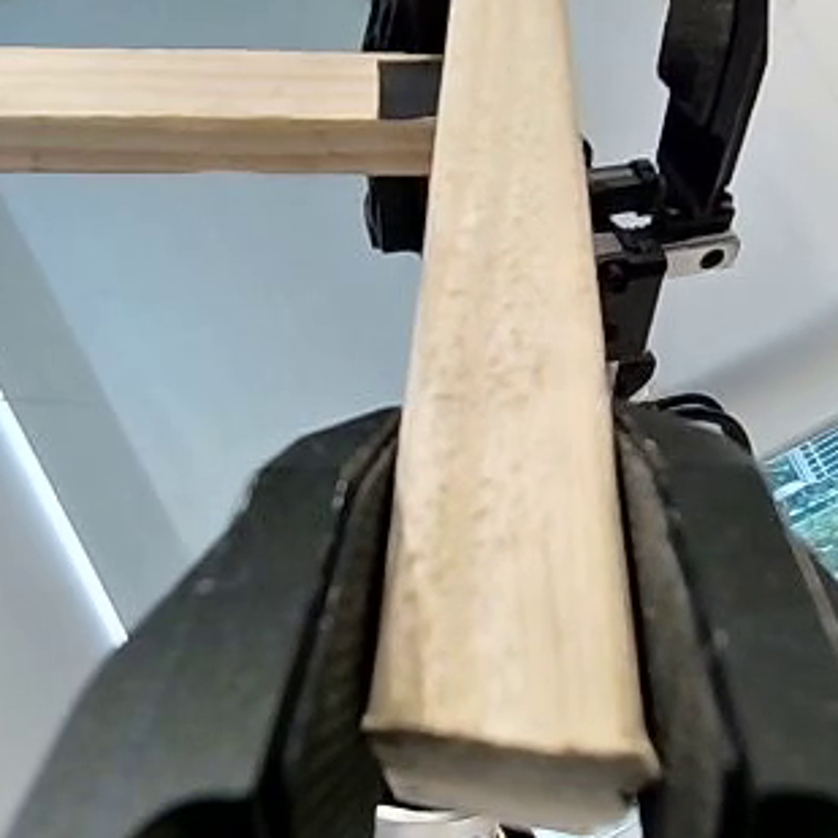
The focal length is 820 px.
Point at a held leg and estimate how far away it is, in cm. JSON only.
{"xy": [500, 356], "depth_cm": 8.7}
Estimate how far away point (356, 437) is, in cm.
7.7
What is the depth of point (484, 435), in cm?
8.0
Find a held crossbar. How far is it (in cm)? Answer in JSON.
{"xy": [47, 115], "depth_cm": 14.3}
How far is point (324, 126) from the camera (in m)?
0.147
